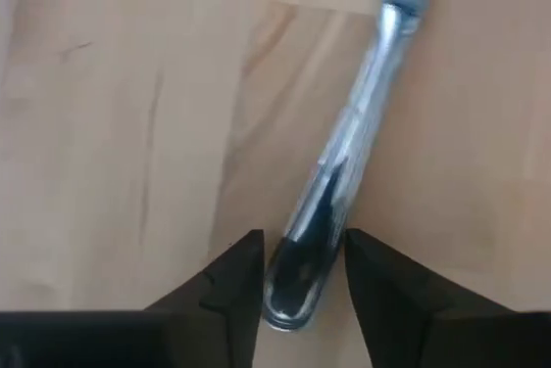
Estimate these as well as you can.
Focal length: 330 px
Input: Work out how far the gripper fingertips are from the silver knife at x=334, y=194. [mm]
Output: 26 millimetres, roughly.
